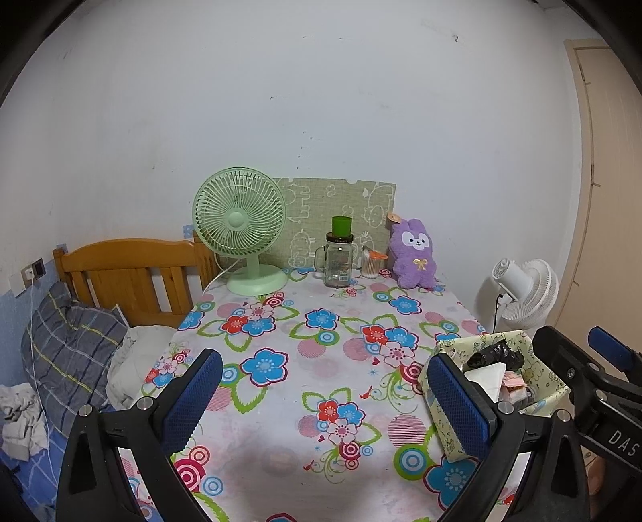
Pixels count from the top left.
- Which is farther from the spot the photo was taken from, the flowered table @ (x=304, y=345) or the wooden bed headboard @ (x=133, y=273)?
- The wooden bed headboard.
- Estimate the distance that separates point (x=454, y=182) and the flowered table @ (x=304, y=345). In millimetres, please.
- 693 millimetres.
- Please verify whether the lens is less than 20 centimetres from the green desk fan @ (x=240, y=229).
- Nope.
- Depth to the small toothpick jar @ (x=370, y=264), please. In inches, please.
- 28.2 inches.
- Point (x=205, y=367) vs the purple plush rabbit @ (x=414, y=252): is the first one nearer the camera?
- Yep.
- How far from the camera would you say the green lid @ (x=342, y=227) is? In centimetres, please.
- 61.7 centimetres.
